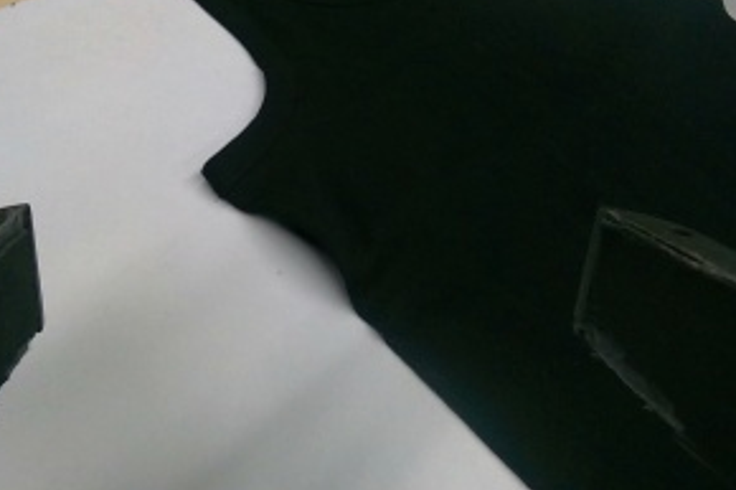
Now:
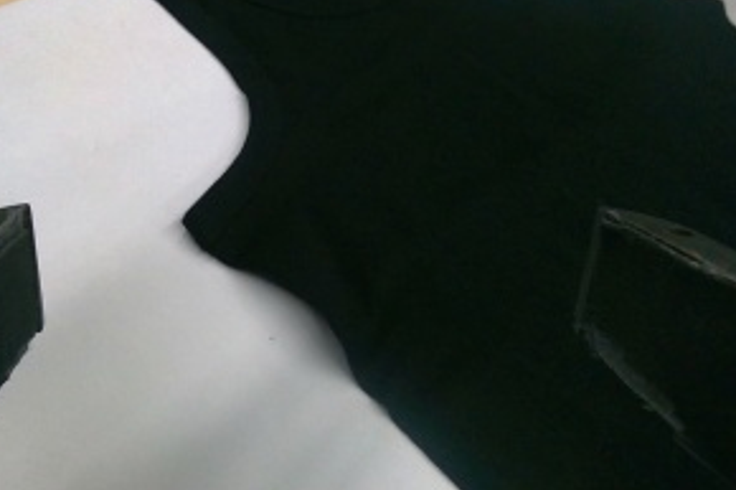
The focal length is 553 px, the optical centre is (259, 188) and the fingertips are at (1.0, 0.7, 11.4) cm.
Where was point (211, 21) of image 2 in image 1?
[233, 8]
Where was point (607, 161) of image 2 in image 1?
[603, 135]
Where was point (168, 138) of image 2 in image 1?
[191, 103]
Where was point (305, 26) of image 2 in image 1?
[319, 13]
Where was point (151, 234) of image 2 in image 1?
[171, 184]
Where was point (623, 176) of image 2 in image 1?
[617, 149]
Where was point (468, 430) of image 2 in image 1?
[456, 353]
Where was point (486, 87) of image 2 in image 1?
[487, 68]
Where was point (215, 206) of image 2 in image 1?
[231, 160]
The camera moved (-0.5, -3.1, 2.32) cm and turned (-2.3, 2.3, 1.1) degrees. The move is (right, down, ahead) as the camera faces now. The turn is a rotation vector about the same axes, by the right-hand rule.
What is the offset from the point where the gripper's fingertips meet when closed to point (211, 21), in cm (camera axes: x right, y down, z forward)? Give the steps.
In image 1: (233, 8)
Lens distortion: small
With the camera's turn undone = (233, 8) rotated by (2.3, -2.3, -1.1) degrees = (206, -17)
Parallax in y = -17 - 21 = -38 px
Pixels from centre = -17 - 188 = -205 px
Depth = (focal length × move down - pixels from centre × move ahead) / parallax = (553 × (-3.1) - (-205) × 2.32) / (-38) = (-1714.3 - (-475.6)) / (-38) = -1238.7 / (-38) = 32.6 cm
Right of the camera = (x - centre x) × depth / focal length = (211 - 259) × 32.6 / 553 = -2.8 cm
Down from the camera = (y - centre y) × depth / focal length = (21 - 188) × 32.6 / 553 = -9.8 cm
Offset = (right, down, depth) - fingertips = (-2.8, -9.8, 32.6) - (1.0, 0.7, 11.4) = (-3.8, -10.5, 21.2) cm
Would closing now pinch that exact spot? no
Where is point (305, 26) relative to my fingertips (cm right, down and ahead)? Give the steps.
In image 1: (319, 13)
Lens distortion: small
With the camera's turn undone = (319, 13) rotated by (2.3, -2.3, -1.1) degrees = (294, -12)
Parallax in y = -12 - 26 = -38 px
Pixels from centre = -12 - 188 = -200 px
Depth = (focal length × move down - pixels from centre × move ahead) / parallax = (553 × (-3.1) - (-200) × 2.32) / (-38) = (-1714.3 - (-464)) / (-38) = -1250.3 / (-38) = 32.9 cm
Right of the camera = (x - centre x) × depth / focal length = (305 - 259) × 32.9 / 553 = 2.7 cm
Down from the camera = (y - centre y) × depth / focal length = (26 - 188) × 32.9 / 553 = -9.6 cm
Offset = (right, down, depth) - fingertips = (2.7, -9.6, 32.9) - (1.0, 0.7, 11.4) = (1.7, -10.3, 21.5) cm
Would closing now pinch that exact spot? no
